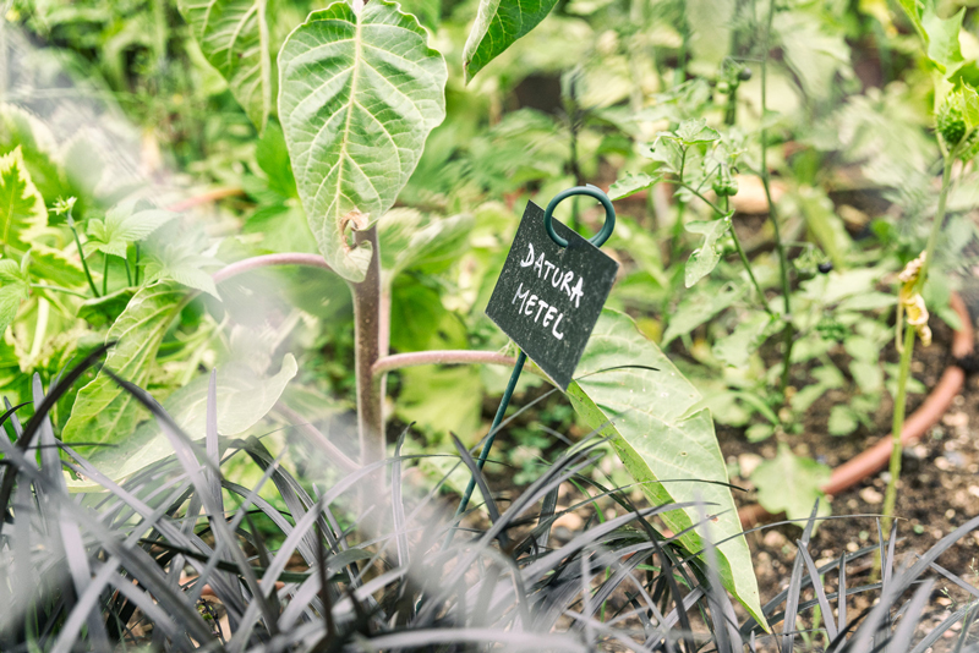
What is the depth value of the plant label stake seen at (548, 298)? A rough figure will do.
18 inches.

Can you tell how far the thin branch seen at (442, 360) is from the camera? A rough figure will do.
22 inches.

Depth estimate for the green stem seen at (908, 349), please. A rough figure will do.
23 inches.

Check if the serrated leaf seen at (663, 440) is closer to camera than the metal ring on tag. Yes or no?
No.

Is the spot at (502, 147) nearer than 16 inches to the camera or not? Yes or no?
No.

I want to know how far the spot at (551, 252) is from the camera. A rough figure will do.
18 inches.

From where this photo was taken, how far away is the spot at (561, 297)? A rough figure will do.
17 inches.

